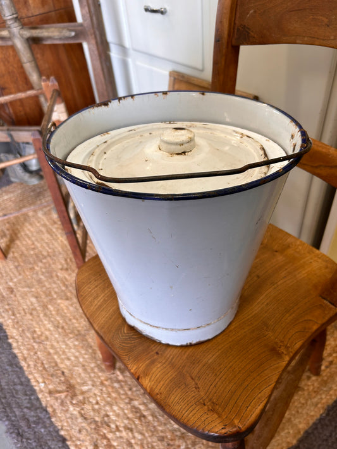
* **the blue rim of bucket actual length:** 10.0 in
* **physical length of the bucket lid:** 11.1 in
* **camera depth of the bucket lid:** 24.4 in
